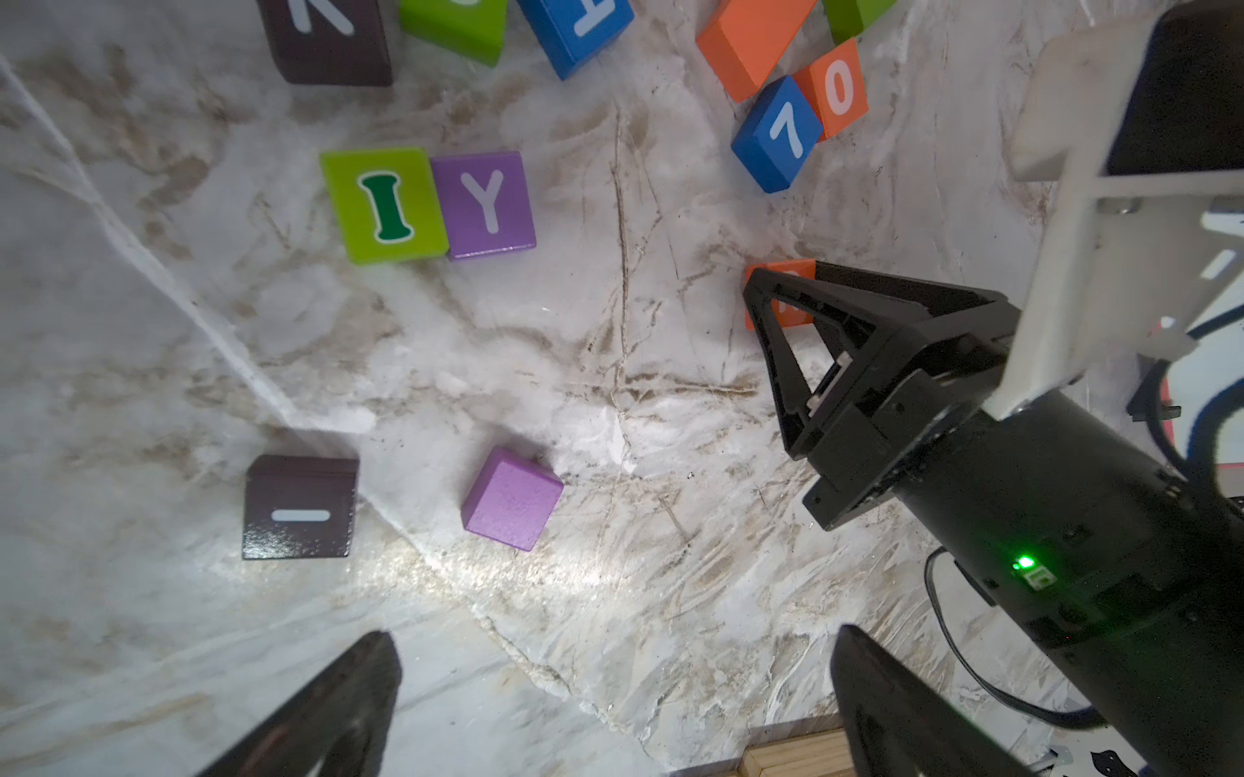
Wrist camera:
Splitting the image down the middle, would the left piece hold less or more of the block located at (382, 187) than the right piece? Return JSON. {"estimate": "more"}
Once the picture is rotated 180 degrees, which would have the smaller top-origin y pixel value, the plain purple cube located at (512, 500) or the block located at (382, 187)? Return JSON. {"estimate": "the plain purple cube"}
